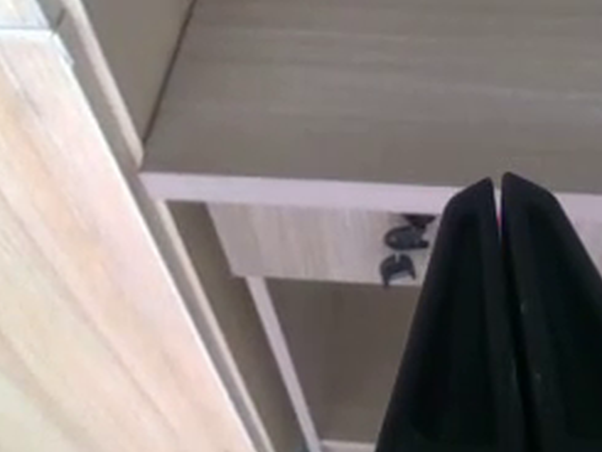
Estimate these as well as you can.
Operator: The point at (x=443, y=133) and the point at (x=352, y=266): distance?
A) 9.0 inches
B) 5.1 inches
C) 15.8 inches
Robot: B)
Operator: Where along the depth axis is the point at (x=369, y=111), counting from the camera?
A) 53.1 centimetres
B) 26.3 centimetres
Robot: A)
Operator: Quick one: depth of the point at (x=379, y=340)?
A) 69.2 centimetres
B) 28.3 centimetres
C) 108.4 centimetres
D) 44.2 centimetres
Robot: C)
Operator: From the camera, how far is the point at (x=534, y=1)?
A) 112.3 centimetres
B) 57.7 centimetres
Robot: B)
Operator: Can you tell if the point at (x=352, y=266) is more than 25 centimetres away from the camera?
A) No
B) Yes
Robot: B)
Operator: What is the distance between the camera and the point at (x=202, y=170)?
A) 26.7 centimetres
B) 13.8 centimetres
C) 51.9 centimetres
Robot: C)
